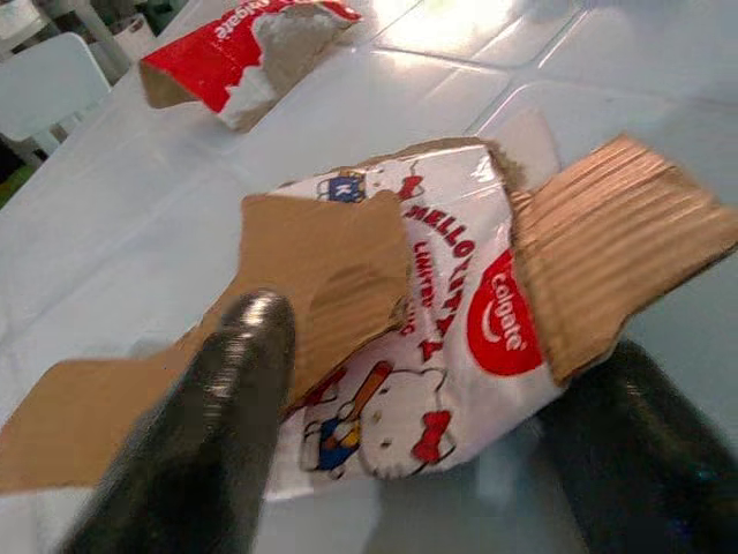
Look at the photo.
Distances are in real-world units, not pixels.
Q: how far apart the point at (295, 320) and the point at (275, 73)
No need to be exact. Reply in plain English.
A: Around 8 inches, point to point.
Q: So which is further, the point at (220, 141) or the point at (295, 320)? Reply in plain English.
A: The point at (220, 141) lies farther out.
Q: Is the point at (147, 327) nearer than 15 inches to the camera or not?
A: Yes
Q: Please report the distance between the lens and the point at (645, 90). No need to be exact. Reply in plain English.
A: Estimated at 6 inches.
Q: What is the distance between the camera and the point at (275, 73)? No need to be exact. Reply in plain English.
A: I'd estimate 10 inches.
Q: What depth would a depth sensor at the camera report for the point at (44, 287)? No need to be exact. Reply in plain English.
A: 8 inches or so.
